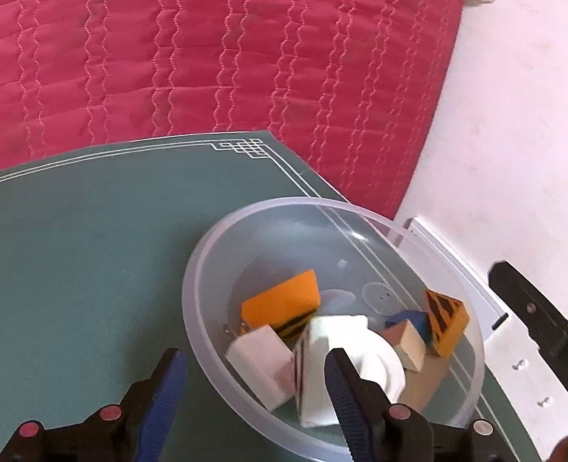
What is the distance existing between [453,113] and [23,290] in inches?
35.78

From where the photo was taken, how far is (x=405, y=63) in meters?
0.548

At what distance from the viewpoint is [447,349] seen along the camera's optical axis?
7.33 inches

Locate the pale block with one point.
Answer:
(319, 371)

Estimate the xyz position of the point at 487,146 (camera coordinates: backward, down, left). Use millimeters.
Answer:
(-618, -234, -519)

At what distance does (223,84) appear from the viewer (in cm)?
42.6

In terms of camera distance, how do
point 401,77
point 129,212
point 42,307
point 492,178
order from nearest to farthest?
point 42,307, point 129,212, point 401,77, point 492,178

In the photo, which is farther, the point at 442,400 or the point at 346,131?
the point at 346,131

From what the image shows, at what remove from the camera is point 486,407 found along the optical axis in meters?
0.172

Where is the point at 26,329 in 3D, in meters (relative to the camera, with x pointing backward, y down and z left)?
(-0.141, 0.061, 0.177)

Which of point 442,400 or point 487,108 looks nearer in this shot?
point 442,400

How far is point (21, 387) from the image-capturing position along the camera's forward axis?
11.1 cm

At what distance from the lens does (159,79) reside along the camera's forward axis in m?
0.371

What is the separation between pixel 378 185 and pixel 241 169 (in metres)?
0.488

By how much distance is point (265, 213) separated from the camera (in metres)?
0.247

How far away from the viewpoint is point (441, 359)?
0.600 feet

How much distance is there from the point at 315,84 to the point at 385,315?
1.421ft

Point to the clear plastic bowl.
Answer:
(207, 274)

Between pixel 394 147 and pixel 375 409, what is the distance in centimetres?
72.0
